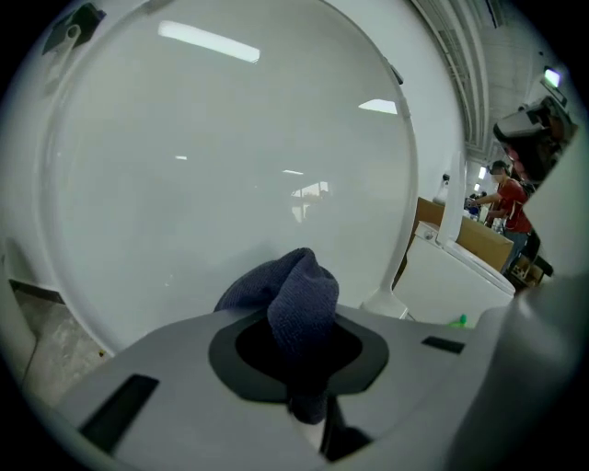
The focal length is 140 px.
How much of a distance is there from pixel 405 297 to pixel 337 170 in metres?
0.951

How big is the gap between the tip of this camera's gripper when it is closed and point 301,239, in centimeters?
5.1

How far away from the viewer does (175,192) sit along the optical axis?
0.069 meters

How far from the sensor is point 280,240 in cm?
11.8

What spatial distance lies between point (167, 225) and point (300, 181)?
4.05 inches

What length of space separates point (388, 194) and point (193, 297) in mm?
247

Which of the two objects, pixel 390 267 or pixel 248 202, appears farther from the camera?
pixel 390 267

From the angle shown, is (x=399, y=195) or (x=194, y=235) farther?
(x=399, y=195)

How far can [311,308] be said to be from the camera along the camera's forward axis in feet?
0.231

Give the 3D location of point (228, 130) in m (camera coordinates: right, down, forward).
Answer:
(-0.043, -0.068, 0.074)

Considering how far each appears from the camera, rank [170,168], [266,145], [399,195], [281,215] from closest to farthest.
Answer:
[170,168] → [266,145] → [281,215] → [399,195]

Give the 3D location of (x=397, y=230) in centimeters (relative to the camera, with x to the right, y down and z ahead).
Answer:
(16.5, -0.4, 19.1)

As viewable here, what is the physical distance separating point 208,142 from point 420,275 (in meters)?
0.967

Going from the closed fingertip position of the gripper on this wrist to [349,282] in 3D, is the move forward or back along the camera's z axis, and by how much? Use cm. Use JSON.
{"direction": "forward", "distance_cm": 7.8}

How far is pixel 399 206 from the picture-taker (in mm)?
180

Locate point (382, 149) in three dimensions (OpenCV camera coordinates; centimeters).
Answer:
(11.3, -10.7, 14.4)

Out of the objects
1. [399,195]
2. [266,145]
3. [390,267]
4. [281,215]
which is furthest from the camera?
[390,267]

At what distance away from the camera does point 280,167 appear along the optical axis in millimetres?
100

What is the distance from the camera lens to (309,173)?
11.3 centimetres

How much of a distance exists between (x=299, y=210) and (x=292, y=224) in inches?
0.56

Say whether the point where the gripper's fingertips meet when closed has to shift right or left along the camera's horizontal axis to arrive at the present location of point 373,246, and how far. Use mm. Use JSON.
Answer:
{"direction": "right", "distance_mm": 108}

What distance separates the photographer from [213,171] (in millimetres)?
78

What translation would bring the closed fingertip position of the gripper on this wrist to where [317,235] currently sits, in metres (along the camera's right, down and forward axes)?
(0.016, -0.051, 0.027)

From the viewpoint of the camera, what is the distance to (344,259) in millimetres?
170

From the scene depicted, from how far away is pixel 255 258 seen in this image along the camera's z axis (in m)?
0.111

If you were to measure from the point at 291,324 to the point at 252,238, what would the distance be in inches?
2.62
